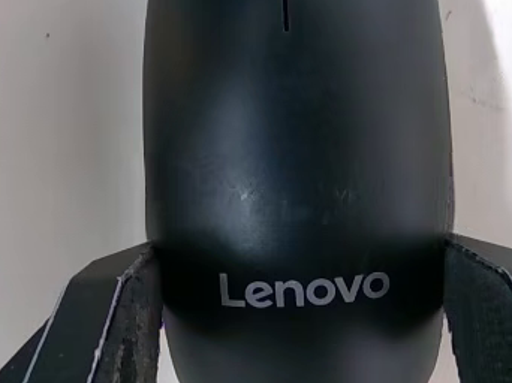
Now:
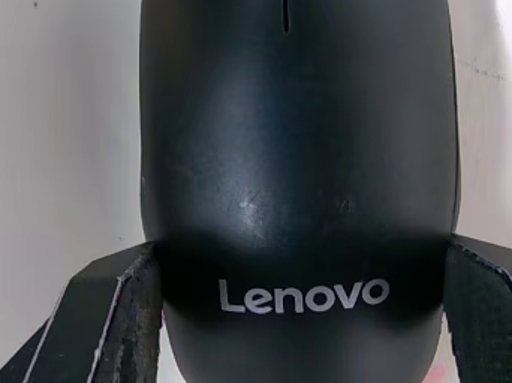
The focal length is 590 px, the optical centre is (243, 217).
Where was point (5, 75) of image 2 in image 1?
[18, 102]
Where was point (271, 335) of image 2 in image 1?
moved
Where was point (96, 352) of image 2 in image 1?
on the gripper
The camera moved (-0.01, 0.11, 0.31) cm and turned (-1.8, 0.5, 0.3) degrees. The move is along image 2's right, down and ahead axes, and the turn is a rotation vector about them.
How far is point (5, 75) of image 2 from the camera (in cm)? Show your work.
In image 1: (18, 102)
Lens distortion: small
Without the rotation = (18, 102) rotated by (1.8, -0.5, -0.3) degrees = (10, 83)
Disparity in y = 83 − 75 = 8 px, too small to triangulate
Depth by eye ≈ 12.6 cm
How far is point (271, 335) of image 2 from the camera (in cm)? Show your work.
In image 1: it moved, so can't triangulate
Depth by eye ≈ 8.9 cm
